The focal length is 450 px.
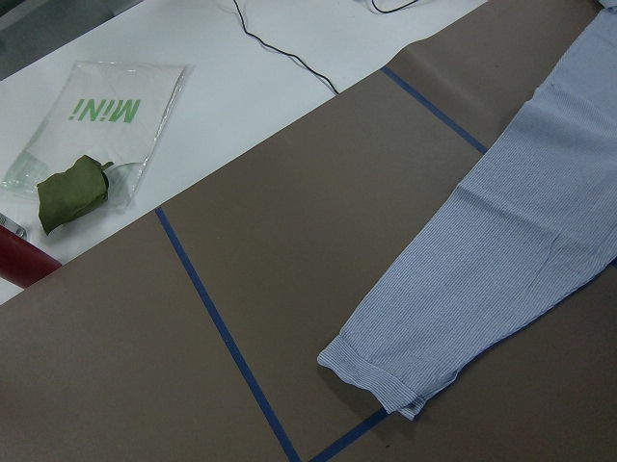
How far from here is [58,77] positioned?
1.014 meters

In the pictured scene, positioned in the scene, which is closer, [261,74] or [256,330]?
[256,330]

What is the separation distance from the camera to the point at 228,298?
0.553m

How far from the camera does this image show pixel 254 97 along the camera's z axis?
2.837ft

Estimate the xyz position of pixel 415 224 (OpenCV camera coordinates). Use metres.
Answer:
(0.131, -0.011, 0.555)

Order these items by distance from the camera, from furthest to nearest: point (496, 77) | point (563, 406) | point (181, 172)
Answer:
point (181, 172) → point (496, 77) → point (563, 406)

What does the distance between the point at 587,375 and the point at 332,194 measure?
1.145 feet

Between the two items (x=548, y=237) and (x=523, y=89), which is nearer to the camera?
(x=548, y=237)

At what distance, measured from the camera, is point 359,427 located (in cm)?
45.7

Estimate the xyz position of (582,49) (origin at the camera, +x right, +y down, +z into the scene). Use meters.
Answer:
(0.389, -0.262, 0.634)

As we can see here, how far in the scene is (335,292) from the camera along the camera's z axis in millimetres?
532

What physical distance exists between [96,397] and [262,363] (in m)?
0.202

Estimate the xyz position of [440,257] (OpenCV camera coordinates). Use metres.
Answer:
(0.154, 0.028, 0.526)

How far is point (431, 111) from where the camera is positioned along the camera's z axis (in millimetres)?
634

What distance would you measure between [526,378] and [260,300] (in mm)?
300

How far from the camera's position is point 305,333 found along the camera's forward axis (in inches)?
20.27

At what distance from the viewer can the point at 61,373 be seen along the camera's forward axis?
54.7 cm

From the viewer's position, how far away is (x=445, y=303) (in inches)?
19.71

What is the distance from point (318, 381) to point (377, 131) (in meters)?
0.351

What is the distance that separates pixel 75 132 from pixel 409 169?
694 millimetres

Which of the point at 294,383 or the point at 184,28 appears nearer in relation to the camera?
the point at 294,383

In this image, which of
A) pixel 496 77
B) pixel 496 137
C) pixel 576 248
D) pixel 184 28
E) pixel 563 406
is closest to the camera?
pixel 563 406

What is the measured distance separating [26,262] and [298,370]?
1.488 ft
